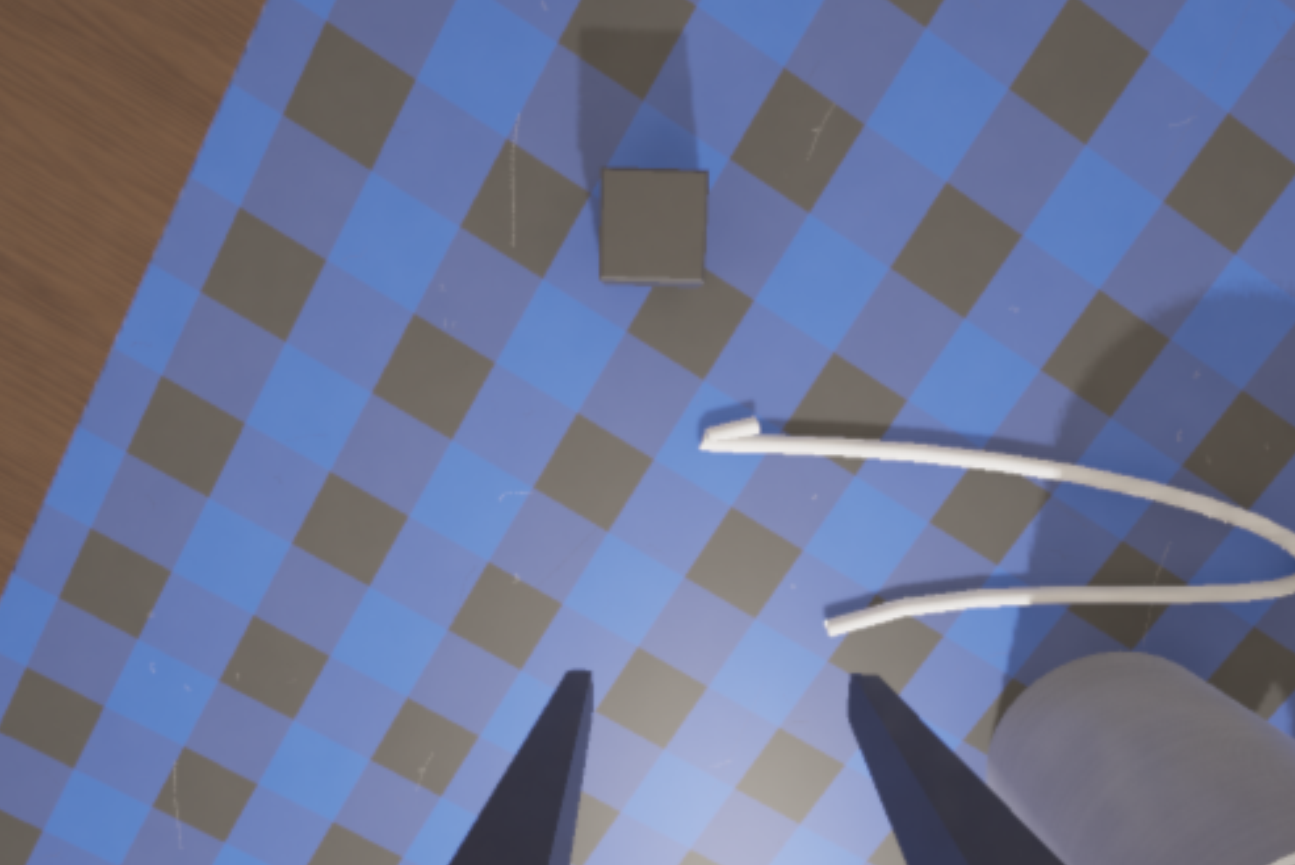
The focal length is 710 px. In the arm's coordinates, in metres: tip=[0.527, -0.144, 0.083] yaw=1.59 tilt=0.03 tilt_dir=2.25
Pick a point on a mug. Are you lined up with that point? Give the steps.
Mug: pixel (1228, 813)
Going straight down, the gripper lands at: (686, 523)
Gap right in the image ≈ 0.123 m
Gap up in the image ≈ -0.049 m
Image right, in the arm's axes = (cos(yaw), sin(yaw)) = (cos(1.59), sin(1.59)) = (-0.019, 1.000)
Image up, in the arm's axes = (-sin(yaw), cos(yaw)) = (-1.000, -0.019)
Move = gap right * image right + gap up * image up = 0.123 * (-0.019, 1.000) + (-0.049) * (-1.000, -0.019) = (0.047, 0.124) m
Goal = tip + move = (0.527, -0.144) + (0.047, 0.124) = (0.574, -0.020) m
Length of the move = sqrt(0.047^2 + 0.124^2) = 0.133 m
Lined up (within 0.02 m)? 0.133 >= 0.02, so no
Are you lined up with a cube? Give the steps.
Cube: pixel (652, 227)
Going straight down, the gripper lands at: (686, 523)
Gap right in the image ≈ -0.011 m
Gap up in the image ≈ 0.085 m
Image right, in the arm's axes = (cos(yaw), sin(yaw)) = (cos(1.59), sin(1.59)) = (-0.019, 1.000)
Image up, in the arm's axes = (-sin(yaw), cos(yaw)) = (-1.000, -0.019)
Move = gap right * image right + gap up * image up = -0.011 * (-0.019, 1.000) + 0.085 * (-1.000, -0.019) = (-0.085, -0.013) m
Goal = tip + move = (0.527, -0.144) + (-0.085, -0.013) = (0.442, -0.157) m
Length of the move = sqrt((-0.085)^2 + (-0.013)^2) = 0.086 m
Lined up (within 0.02 m)? 0.086 >= 0.02, so no
